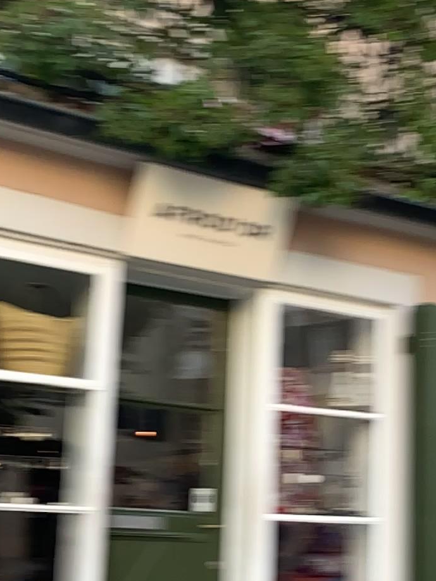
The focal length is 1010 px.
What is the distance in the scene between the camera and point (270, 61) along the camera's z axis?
453 cm

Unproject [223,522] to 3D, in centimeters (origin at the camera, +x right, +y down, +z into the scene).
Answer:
(2, 108, 467)

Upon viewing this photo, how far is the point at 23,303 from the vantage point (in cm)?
431

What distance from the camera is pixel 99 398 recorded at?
14.1ft

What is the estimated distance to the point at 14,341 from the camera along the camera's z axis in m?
4.23

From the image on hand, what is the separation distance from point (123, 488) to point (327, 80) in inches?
80.0

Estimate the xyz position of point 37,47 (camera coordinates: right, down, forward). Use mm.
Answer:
(-677, -916, 4030)

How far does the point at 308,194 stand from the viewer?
4566 millimetres

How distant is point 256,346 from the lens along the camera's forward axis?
475cm

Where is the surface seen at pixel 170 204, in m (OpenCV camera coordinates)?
(-0.20, -0.37, 4.50)

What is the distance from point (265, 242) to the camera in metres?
4.71

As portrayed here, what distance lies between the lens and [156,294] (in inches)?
192

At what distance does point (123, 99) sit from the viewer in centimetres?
419
